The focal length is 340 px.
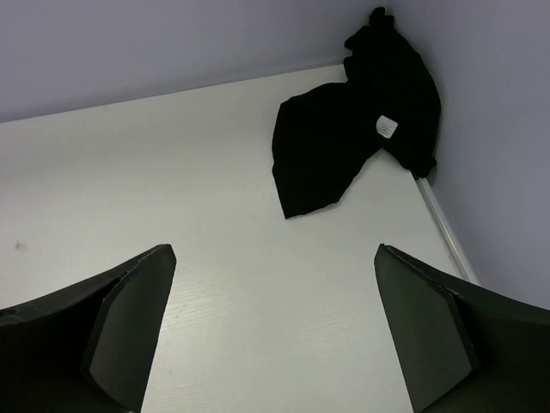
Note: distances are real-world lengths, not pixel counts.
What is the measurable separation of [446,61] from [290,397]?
1.620 ft

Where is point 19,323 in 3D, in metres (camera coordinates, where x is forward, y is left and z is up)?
(0.063, 0.048, -0.022)

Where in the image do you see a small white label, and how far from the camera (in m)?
[387, 126], 0.534 m

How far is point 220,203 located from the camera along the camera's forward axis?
1.718 ft

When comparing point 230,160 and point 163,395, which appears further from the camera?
point 230,160

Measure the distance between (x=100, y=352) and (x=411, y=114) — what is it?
1.754 ft

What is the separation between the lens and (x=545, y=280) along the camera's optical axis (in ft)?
1.299

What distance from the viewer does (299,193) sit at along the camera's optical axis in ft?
1.700

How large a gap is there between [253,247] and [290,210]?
0.078 meters

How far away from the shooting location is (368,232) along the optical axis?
1.623ft

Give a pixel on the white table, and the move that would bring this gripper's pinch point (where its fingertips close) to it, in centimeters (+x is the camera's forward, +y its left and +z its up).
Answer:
[258, 215], offset (36.3, 2.1, 0.5)

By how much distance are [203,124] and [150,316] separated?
513mm

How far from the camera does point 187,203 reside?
0.525 metres

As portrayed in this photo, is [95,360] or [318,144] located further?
[318,144]

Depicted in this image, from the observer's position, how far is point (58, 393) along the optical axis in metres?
0.072

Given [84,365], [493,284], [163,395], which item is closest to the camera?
[84,365]

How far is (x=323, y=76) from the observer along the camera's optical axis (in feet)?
2.097

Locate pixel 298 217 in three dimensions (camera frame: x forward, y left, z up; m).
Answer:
(0.509, -0.040, -0.018)

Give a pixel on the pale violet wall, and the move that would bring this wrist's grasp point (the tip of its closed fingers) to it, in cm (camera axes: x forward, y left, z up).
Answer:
(172, 43), offset (40.6, 16.5, 28.8)

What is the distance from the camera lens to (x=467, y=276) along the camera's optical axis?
472mm
